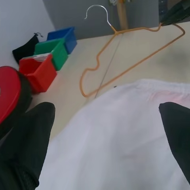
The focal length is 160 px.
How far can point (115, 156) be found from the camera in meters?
0.26

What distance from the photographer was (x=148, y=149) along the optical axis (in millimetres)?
254

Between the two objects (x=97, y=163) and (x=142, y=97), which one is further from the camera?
(x=142, y=97)

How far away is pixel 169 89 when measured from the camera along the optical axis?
0.33 m

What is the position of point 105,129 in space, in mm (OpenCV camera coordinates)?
(21, 69, 306)

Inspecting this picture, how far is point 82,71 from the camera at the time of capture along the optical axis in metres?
0.53

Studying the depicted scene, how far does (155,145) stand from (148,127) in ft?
0.12

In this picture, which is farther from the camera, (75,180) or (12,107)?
(12,107)

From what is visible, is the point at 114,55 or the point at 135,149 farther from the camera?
the point at 114,55

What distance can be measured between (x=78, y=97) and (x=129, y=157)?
0.731 feet

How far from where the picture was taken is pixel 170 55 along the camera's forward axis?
0.45 meters

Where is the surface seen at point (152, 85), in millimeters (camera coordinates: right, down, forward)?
(126, -21, 345)

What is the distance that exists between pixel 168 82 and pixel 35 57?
1.397 feet

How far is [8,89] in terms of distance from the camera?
372 millimetres

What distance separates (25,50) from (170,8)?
1.762ft

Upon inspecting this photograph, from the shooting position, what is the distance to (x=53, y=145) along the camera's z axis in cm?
33.2

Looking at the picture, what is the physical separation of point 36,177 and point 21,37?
69.5 cm

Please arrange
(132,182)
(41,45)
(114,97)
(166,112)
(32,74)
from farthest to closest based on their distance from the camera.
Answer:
(41,45) > (32,74) > (114,97) > (132,182) > (166,112)

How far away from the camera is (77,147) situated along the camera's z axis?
30.2 cm

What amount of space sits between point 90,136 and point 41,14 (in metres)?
0.69

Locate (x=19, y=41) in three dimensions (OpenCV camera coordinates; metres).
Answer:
(-0.308, -0.219, 0.633)

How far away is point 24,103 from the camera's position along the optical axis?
37.2 centimetres

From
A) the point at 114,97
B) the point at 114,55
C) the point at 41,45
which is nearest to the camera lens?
the point at 114,97
